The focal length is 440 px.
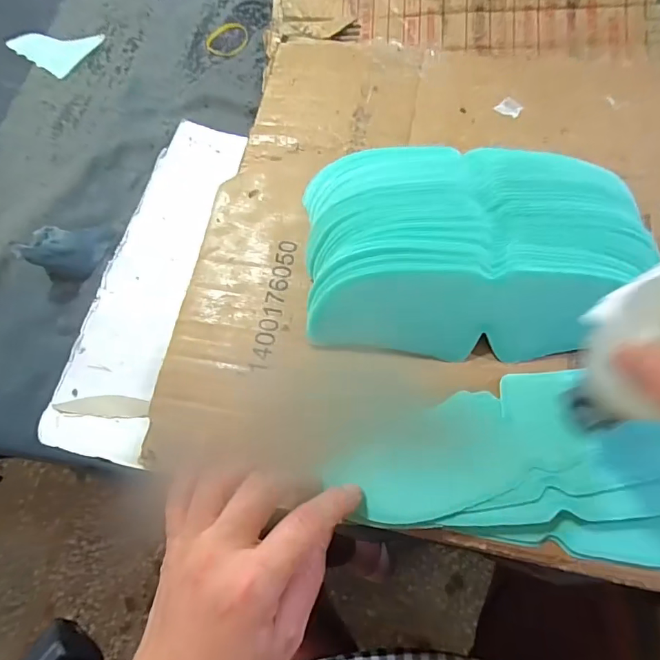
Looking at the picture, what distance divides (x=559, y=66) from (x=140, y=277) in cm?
41.3

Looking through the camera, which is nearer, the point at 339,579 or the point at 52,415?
the point at 52,415

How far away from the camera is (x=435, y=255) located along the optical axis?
299 mm

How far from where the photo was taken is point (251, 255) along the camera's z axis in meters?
0.348

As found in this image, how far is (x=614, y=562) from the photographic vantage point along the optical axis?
262 mm

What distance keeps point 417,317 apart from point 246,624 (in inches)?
8.01

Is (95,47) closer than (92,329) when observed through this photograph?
No

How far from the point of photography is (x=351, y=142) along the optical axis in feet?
1.263

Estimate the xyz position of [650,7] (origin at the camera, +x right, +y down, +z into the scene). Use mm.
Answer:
(296, -297, 407)

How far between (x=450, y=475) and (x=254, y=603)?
0.136 metres

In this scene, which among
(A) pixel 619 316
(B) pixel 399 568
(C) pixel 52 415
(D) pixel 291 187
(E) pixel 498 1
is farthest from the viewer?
(B) pixel 399 568

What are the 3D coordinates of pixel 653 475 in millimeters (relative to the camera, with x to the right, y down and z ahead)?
(190, 86, 259)

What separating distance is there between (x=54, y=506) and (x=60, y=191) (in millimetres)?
874

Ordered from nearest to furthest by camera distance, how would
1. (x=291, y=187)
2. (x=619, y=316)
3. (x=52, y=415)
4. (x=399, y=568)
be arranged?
(x=619, y=316)
(x=52, y=415)
(x=291, y=187)
(x=399, y=568)

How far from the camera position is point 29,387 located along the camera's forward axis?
32.5cm

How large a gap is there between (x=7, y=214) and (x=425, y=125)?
0.371 m

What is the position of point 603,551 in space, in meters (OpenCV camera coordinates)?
(0.163, 0.132, 0.263)

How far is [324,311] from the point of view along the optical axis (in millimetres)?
306

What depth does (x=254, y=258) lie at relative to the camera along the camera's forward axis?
347 mm

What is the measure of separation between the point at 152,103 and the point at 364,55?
0.687 feet

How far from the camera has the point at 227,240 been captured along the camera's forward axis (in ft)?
1.162

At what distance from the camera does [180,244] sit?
14.60 inches

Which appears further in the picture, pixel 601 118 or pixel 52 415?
pixel 601 118
